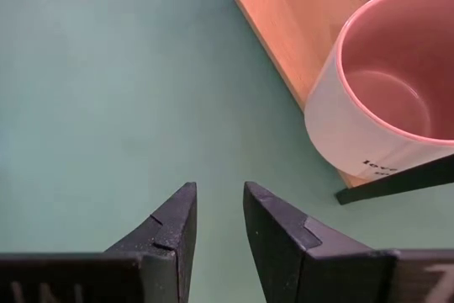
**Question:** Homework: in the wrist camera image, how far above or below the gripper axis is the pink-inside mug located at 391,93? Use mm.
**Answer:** Up by 23 mm.

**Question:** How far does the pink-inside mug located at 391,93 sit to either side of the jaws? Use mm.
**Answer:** Right by 142 mm.

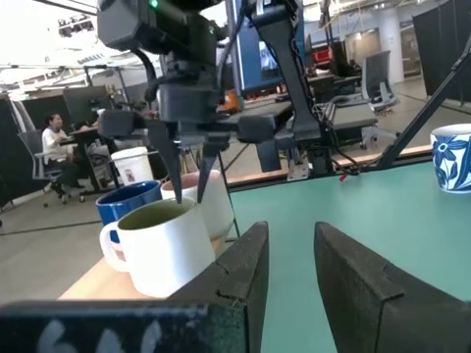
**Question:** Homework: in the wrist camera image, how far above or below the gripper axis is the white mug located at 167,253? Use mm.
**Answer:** Down by 136 mm.

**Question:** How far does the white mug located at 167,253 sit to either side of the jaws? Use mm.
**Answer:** Left by 114 mm.

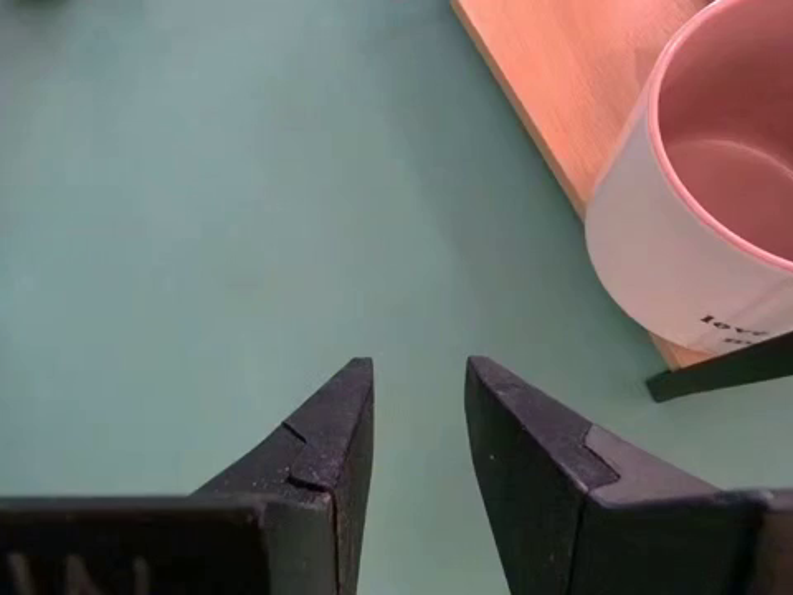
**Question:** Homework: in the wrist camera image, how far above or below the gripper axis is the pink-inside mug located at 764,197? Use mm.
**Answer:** Up by 18 mm.

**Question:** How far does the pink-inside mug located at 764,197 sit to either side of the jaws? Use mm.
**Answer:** Right by 144 mm.

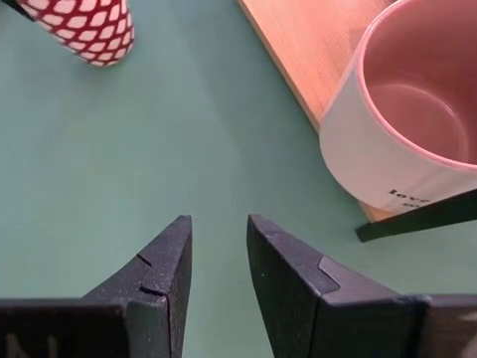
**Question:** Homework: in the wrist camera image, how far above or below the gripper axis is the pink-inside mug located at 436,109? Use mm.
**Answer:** Up by 23 mm.

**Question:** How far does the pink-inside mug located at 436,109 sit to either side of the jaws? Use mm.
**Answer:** Right by 151 mm.

